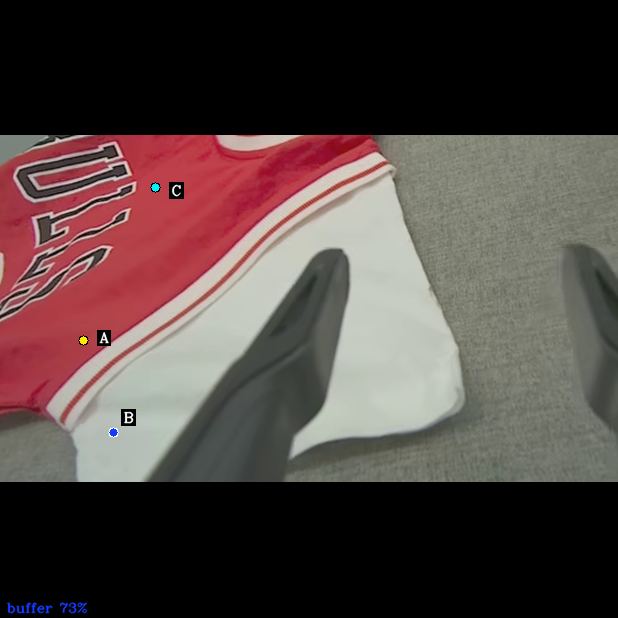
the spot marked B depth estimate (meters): 0.219
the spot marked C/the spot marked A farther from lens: spot marked C
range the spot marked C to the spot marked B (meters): 0.167
